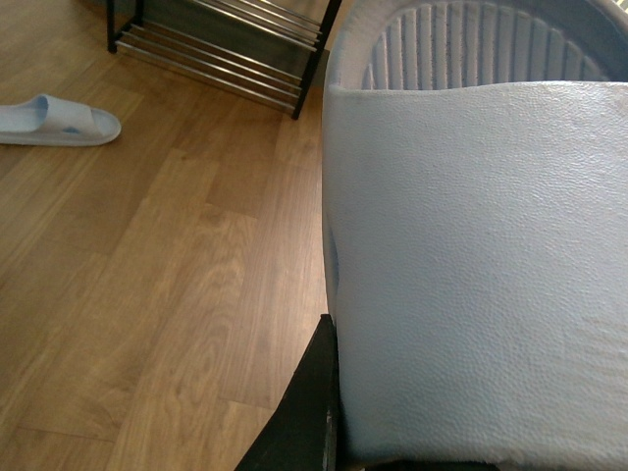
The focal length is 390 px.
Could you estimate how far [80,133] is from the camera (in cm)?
71.8

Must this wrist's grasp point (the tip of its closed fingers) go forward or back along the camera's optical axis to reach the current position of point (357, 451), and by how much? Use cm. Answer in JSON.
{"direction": "back", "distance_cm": 3.5}

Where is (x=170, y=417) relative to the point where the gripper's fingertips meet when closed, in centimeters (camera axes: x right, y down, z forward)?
(-19.0, 20.2, 39.1)

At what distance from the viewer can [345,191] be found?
0.077m

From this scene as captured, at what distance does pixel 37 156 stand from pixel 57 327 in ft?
1.113

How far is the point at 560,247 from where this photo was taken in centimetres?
6.2

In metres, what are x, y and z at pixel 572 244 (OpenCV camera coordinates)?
(0.041, 0.001, 0.062)

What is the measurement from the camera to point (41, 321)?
0.506 metres

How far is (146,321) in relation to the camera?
559 millimetres

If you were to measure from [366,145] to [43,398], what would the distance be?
0.541m

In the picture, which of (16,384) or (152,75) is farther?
(152,75)

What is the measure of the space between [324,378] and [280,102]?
108.7cm

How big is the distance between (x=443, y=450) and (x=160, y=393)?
1.728 ft

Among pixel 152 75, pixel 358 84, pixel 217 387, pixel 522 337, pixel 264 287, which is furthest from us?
pixel 152 75

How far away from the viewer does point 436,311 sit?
0.063 metres

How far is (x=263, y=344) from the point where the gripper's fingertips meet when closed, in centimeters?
52.9

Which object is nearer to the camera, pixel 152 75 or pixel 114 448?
pixel 114 448

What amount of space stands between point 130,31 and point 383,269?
1223mm

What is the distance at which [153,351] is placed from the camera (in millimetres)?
535

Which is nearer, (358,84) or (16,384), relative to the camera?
(358,84)

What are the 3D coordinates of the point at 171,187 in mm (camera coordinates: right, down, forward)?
(-271, -99, 740)

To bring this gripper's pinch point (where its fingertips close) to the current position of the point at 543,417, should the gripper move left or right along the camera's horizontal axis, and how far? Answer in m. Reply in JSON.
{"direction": "right", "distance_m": 0.025}

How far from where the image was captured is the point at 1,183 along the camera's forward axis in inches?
24.19

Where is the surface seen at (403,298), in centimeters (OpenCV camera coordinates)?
(1.5, 1.0, 6.5)

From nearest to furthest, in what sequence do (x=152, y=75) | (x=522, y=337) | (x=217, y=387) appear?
(x=522, y=337) < (x=217, y=387) < (x=152, y=75)

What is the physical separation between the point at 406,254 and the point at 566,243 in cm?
2.5

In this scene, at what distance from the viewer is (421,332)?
6.2 centimetres
